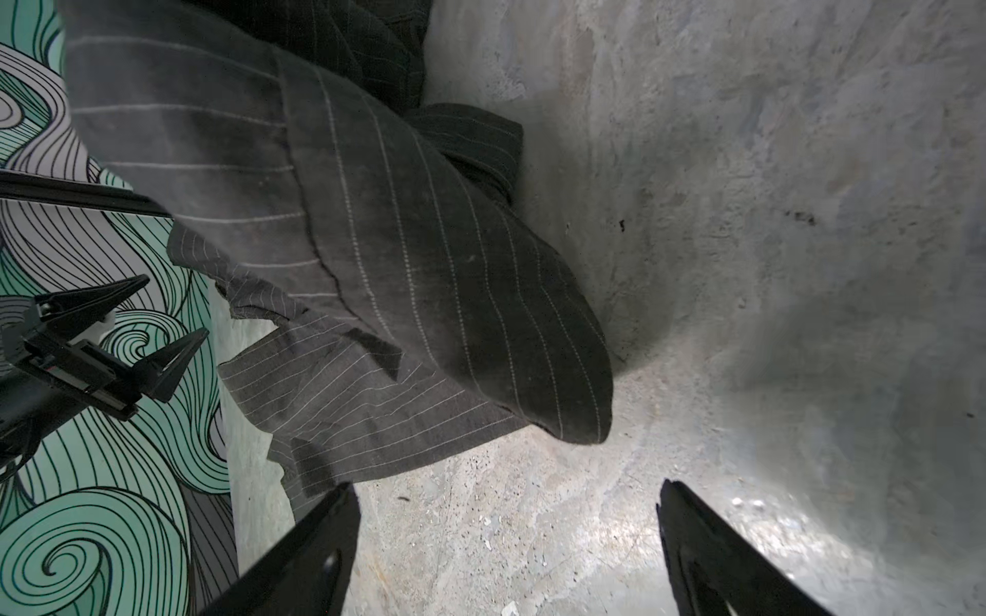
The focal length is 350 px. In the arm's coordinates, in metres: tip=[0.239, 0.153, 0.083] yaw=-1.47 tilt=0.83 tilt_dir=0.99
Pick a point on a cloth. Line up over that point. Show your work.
Cloth: at (340, 210)
Going straight down, the gripper lands at: (615, 426)
Offset right in the image ~ -0.023 m
Offset up in the image ~ 0.072 m
Image right, in the arm's axes = (cos(yaw), sin(yaw)) = (cos(-1.47), sin(-1.47)) = (0.101, -0.995)
Image up, in the arm's axes = (-sin(yaw), cos(yaw)) = (0.995, 0.101)
Move = offset right * image right + offset up * image up = -0.023 * (0.101, -0.995) + 0.072 * (0.995, 0.101) = (0.069, 0.030) m
Goal = tip + move = (0.239, 0.153) + (0.069, 0.030) = (0.308, 0.183) m
Length of the move = sqrt(0.069**2 + 0.030**2) = 0.075 m
Lined up before the move (within 0.02 m)? 0.075 >= 0.02, so no
